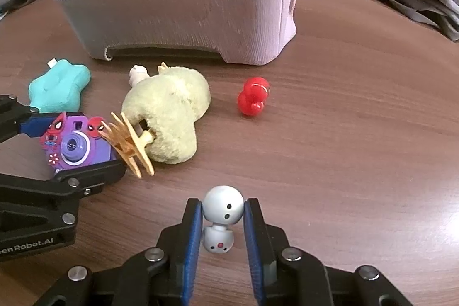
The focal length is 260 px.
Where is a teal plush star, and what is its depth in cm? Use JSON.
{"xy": [57, 89], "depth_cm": 20.5}
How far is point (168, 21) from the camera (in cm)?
19.8
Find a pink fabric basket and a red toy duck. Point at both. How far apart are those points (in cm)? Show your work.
Pink fabric basket: pixel (188, 4), depth ≈ 17.8 cm
Red toy duck: pixel (253, 100), depth ≈ 18.8 cm
Difference across the image ≈ 9.0 cm
Depth difference = 18.8 − 17.8 = 1.0 cm
Total distance = √(difference across the image² + depth difference²) = √(9.0² + 1.0²) = 9.1 cm
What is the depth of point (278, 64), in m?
0.24
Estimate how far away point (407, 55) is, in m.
0.26
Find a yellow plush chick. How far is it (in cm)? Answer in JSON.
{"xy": [167, 116], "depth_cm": 15.5}
